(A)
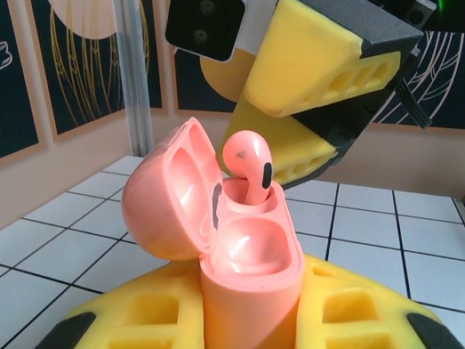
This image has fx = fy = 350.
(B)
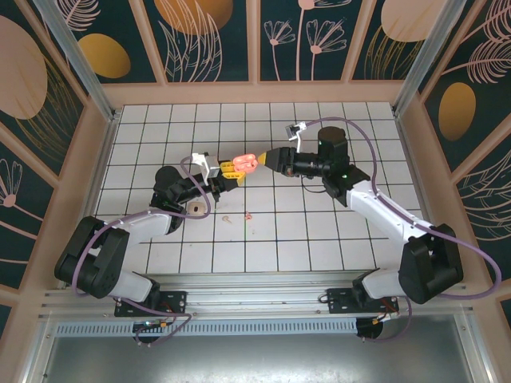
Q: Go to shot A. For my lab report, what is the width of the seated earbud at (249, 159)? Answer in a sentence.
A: The estimated width of the seated earbud at (249, 159) is 1.2 centimetres.
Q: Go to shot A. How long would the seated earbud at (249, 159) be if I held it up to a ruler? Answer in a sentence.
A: The actual length of the seated earbud at (249, 159) is close to 1.9 centimetres.
